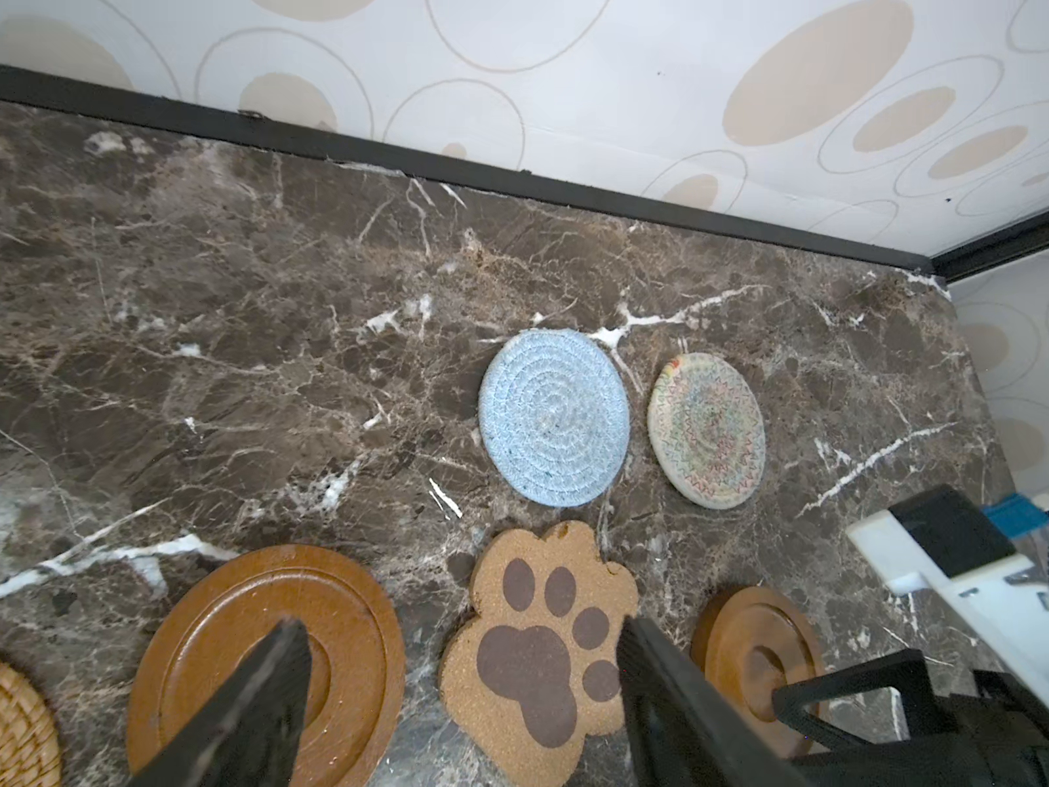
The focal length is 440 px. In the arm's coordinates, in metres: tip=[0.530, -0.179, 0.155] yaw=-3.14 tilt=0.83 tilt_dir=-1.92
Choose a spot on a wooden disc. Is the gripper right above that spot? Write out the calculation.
Wooden disc: at (306, 583)
Going straight down, the gripper lands at: (363, 592)
Gap right in the image ≈ -0.025 m
Gap up in the image ≈ 0.005 m
Image right, in the arm's axes = (cos(yaw), sin(yaw)) = (cos(-3.14), sin(-3.14)) = (-1.000, -0.002)
Image up, in the arm's axes = (-sin(yaw), cos(yaw)) = (0.002, -1.000)
Move = gap right × image right + gap up × image up = -0.025 × (-1.000, -0.002) + 0.005 × (0.002, -1.000) = (0.025, -0.005) m
Goal = tip + move = (0.530, -0.179) + (0.025, -0.005) = (0.555, -0.184) m
Length of the move = √(0.025² + (-0.005)²) = 0.025 m
Lined up (within 0.02 m)? 0.025 ≥ 0.02, so no
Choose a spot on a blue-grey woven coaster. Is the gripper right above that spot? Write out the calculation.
Blue-grey woven coaster: at (551, 395)
Going straight down, the gripper lands at: (363, 592)
Gap right in the image ≈ 0.110 m
Gap up in the image ≈ 0.103 m
Image right, in the arm's axes = (cos(yaw), sin(yaw)) = (cos(-3.14), sin(-3.14)) = (-1.000, -0.002)
Image up, in the arm's axes = (-sin(yaw), cos(yaw)) = (0.002, -1.000)
Move = gap right × image right + gap up × image up = 0.110 × (-1.000, -0.002) + 0.103 × (0.002, -1.000) = (-0.110, -0.103) m
Goal = tip + move = (0.530, -0.179) + (-0.110, -0.103) = (0.420, -0.282) m
Length of the move = √((-0.110)² + (-0.103)²) = 0.151 m
Lined up (within 0.02 m)? 0.151 ≥ 0.02, so no
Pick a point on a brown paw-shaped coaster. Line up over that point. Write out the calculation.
Brown paw-shaped coaster: at (529, 673)
Going straight down, the gripper lands at: (363, 592)
Gap right in the image ≈ 0.090 m
Gap up in the image ≈ -0.040 m
Image right, in the arm's axes = (cos(yaw), sin(yaw)) = (cos(-3.14), sin(-3.14)) = (-1.000, -0.002)
Image up, in the arm's axes = (-sin(yaw), cos(yaw)) = (0.002, -1.000)
Move = gap right × image right + gap up × image up = 0.090 × (-1.000, -0.002) + (-0.040) × (0.002, -1.000) = (-0.090, 0.040) m
Goal = tip + move = (0.530, -0.179) + (-0.090, 0.040) = (0.440, -0.139) m
Length of the move = √((-0.090)² + 0.040²) = 0.098 m
Lined up before the move (within 0.02 m)? 0.098 ≥ 0.02, so no
